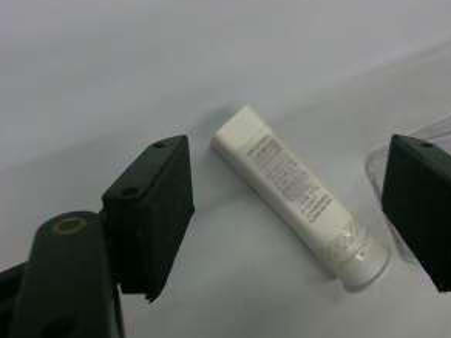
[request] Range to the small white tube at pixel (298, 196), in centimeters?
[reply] The camera sees the small white tube at pixel (298, 196) at a depth of 13.1 centimeters.
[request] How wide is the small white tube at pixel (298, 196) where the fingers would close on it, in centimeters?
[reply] Side to side, the width of the small white tube at pixel (298, 196) is about 2.1 centimeters.
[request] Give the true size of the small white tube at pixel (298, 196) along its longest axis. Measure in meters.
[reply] Physically, the small white tube at pixel (298, 196) is about 0.086 meters in length.
